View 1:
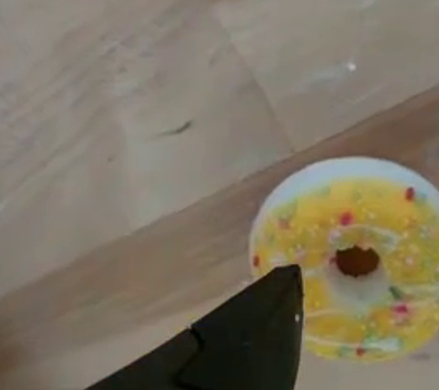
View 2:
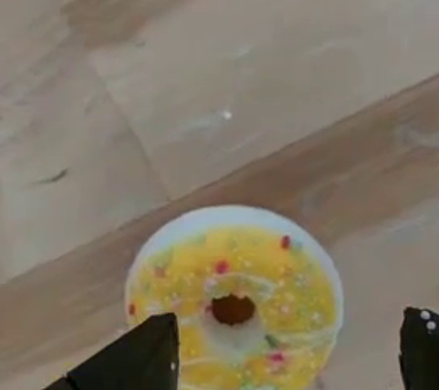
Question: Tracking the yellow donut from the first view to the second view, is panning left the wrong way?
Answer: no

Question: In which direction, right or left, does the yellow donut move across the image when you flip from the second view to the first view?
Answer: right

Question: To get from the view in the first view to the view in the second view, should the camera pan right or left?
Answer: right

